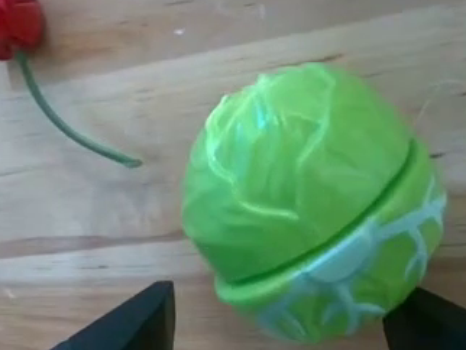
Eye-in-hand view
Q1. Nudging the green lettuce-like ball so it sits further from the image's vertical centre line means moving it which way, right or left?
A1. right

Q2. Would cropping away the right half of this picture keep the green lettuce-like ball in view?
A2. no

